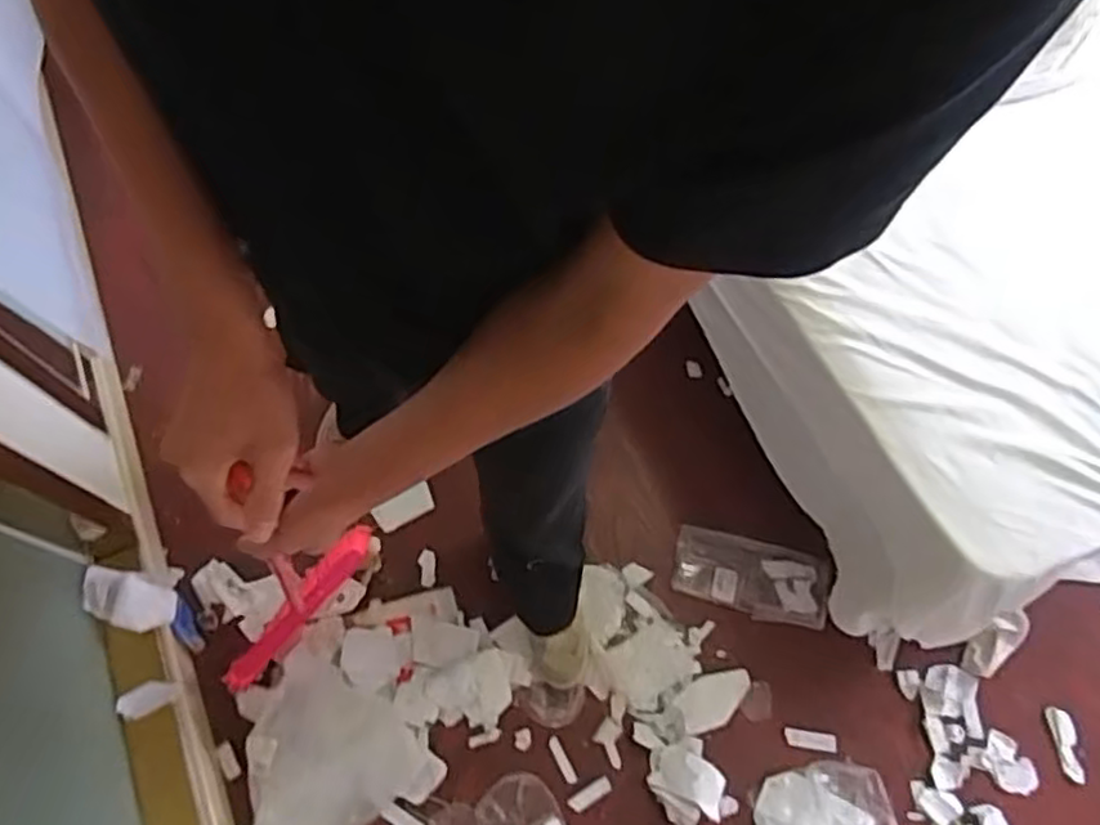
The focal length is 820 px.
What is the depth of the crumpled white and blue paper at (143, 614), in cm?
137.6
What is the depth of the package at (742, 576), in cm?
151.0
